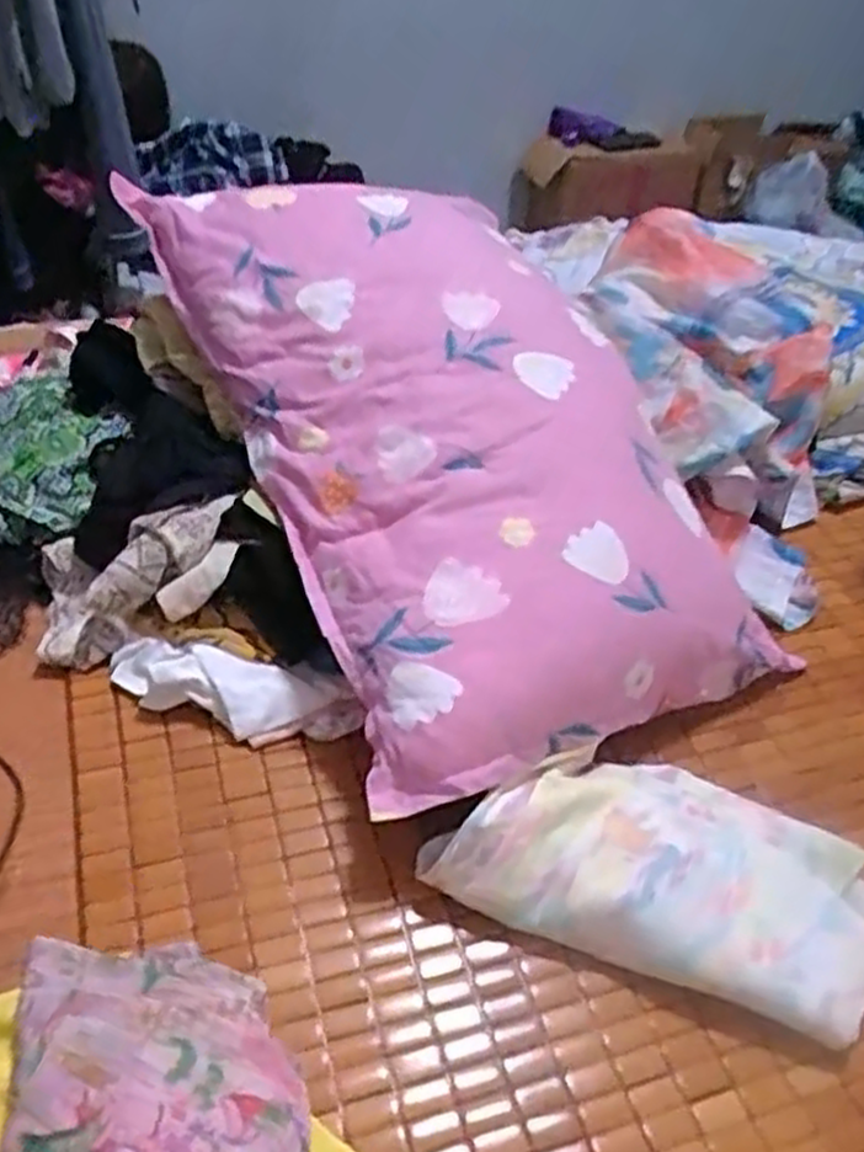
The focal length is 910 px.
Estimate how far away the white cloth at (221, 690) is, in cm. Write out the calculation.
Opposite edges: (110, 664), (362, 727)
Real span ≈ 21.4 cm
Apparent span = √((362 - 110)² + (727 - 664)²) = 260 px
Distance from the camera = focal length × real span / apparent span = 910 × 21.4 / 260 = 74.9 cm
